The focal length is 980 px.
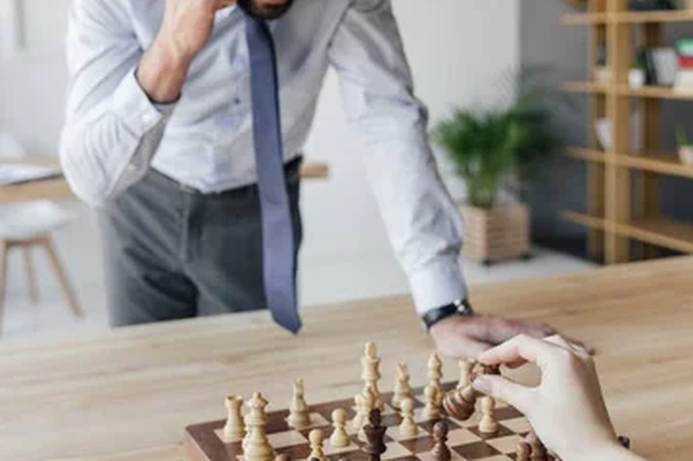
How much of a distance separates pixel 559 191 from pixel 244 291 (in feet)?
14.7

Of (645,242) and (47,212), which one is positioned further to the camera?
(645,242)

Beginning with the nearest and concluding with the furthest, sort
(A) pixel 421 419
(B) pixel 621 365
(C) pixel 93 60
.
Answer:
1. (A) pixel 421 419
2. (B) pixel 621 365
3. (C) pixel 93 60

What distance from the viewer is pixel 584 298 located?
1618mm

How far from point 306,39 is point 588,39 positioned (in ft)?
14.7

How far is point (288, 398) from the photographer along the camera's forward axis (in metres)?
1.20

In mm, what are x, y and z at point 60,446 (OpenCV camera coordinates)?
(-311, 235, 1070)

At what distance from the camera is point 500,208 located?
17.8 feet

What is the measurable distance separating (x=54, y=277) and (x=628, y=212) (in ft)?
10.2

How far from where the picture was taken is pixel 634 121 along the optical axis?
542 centimetres

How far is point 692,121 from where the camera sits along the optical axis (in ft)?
20.3

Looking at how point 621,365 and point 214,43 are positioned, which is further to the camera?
point 214,43

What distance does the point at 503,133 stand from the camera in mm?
5322

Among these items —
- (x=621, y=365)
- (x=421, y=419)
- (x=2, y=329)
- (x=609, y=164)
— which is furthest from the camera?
(x=609, y=164)

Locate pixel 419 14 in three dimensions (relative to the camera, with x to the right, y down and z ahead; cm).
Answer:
(42, -123, 553)

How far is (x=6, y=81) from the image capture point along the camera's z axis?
488 centimetres

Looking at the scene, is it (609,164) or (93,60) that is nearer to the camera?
(93,60)

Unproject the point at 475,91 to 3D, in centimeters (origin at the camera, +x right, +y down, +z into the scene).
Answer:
(76, -82, 575)

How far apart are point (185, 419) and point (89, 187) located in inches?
22.5

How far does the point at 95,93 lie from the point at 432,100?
14.0ft

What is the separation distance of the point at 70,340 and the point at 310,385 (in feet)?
1.35

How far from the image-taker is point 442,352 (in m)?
1.37

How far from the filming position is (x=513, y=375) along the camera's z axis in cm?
130
